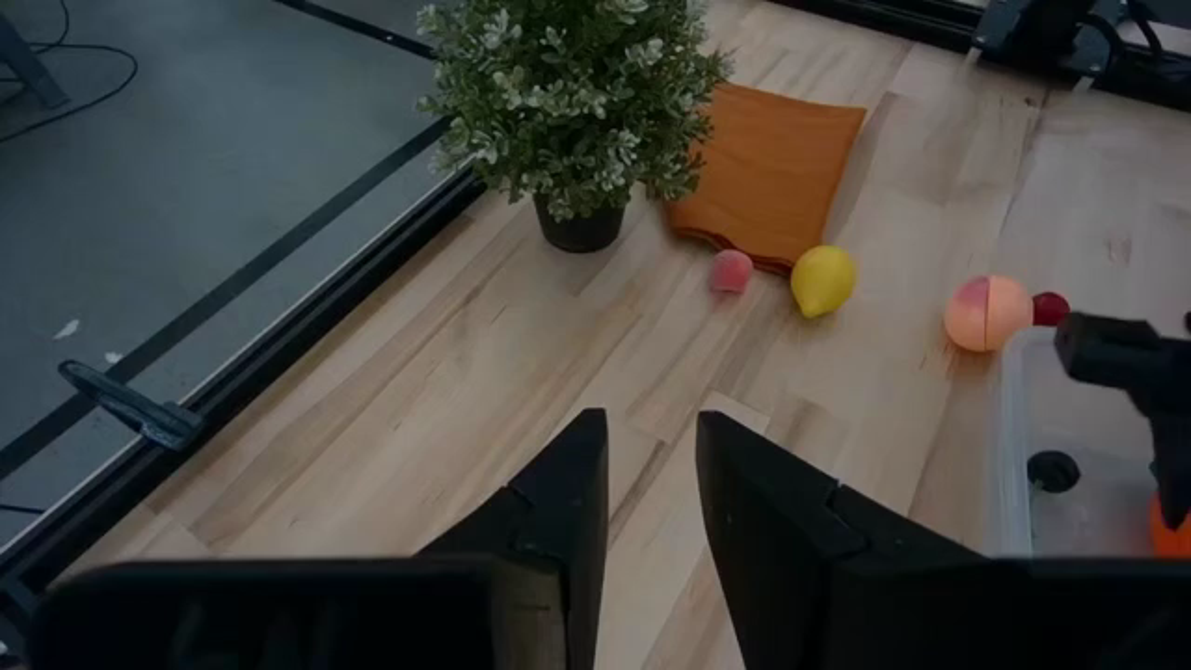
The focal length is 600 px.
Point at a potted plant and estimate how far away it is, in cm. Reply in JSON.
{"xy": [572, 84], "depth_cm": 32.3}
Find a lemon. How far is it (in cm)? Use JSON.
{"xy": [823, 278], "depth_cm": 41.6}
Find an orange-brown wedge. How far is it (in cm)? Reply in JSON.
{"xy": [773, 170], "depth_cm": 52.8}
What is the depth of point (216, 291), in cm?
161.5
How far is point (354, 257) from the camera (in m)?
0.455
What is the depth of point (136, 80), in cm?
222.5
